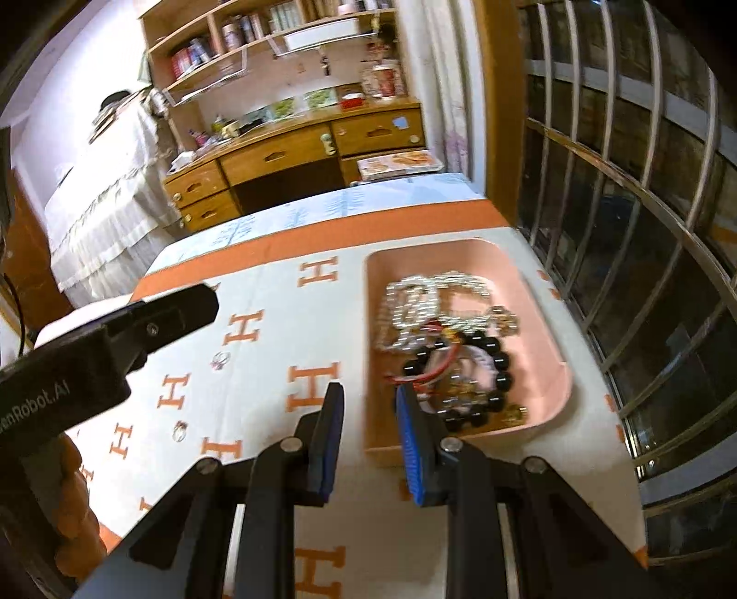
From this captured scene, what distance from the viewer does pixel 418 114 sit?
829 mm

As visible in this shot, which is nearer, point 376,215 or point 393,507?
point 393,507

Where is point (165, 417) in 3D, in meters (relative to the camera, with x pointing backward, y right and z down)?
(-0.230, -0.219, 0.108)

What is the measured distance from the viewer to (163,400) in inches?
9.61

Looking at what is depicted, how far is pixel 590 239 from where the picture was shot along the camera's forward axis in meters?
0.470

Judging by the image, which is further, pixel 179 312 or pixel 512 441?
pixel 512 441

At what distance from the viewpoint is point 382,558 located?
13.3 centimetres

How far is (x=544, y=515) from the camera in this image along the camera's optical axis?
0.045 metres

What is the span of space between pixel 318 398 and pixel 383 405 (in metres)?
0.057

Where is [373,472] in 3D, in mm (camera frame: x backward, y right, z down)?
(-176, 3, 108)

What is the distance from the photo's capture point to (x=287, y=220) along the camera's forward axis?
43.8 cm

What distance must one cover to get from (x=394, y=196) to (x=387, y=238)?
12.6cm

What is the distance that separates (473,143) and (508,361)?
100.3 centimetres

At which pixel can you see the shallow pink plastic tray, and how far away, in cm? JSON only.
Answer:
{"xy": [540, 325], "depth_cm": 17.4}

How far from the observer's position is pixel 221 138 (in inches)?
45.20

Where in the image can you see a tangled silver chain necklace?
(424,300)

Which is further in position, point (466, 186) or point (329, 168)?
point (329, 168)

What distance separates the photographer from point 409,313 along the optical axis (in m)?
0.252

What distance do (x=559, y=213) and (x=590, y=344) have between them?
0.340m
